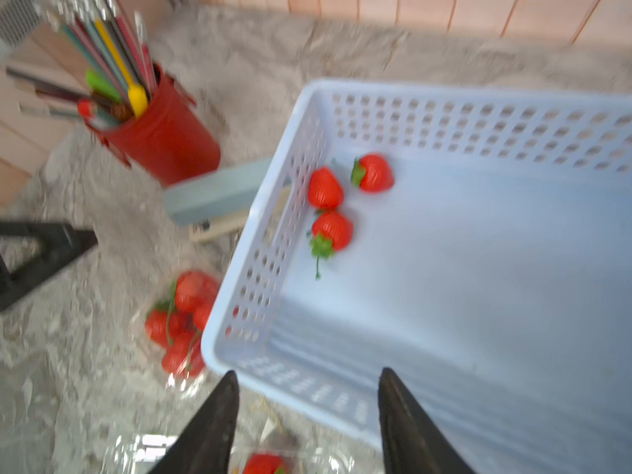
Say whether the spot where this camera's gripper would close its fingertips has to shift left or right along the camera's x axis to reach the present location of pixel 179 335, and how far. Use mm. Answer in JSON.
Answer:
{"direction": "left", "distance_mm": 130}

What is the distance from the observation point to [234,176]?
0.270 metres

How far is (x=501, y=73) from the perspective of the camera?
0.313 metres

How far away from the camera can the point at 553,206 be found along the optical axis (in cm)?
24.7

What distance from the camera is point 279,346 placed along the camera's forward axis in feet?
0.848

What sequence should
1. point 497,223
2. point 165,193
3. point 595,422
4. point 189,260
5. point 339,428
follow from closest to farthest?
point 339,428 < point 595,422 < point 497,223 < point 165,193 < point 189,260

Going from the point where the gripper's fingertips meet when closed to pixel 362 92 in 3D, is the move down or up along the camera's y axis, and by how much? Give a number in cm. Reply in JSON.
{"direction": "up", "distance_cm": 17.7}

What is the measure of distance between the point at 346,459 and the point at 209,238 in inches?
9.82

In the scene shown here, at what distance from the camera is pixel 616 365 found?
20.1 cm

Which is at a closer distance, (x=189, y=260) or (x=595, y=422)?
(x=595, y=422)

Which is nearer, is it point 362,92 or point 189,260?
point 362,92

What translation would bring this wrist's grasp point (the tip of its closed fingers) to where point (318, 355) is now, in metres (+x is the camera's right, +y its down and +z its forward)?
(0.003, 0.053, 0.152)

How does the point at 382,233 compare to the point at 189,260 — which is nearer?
the point at 382,233

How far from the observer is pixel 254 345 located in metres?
0.241

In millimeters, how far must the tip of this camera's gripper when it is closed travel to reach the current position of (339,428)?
79

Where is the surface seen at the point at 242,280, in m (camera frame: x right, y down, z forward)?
(-0.056, 0.031, 0.203)

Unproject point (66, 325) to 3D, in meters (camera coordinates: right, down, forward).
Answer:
(-0.309, 0.103, 0.324)

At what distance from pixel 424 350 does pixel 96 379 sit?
346 millimetres

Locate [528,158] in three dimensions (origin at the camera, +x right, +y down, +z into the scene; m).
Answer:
(0.200, -0.069, 0.253)

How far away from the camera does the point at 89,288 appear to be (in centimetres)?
33.6

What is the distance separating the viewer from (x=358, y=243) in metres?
0.276

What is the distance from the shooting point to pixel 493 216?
0.256m

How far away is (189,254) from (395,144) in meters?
0.269

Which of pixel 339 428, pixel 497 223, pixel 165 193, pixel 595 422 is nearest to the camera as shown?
pixel 339 428

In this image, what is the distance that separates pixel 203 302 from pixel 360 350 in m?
0.154

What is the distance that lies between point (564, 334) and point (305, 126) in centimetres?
26.9

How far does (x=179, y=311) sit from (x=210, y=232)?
95 mm
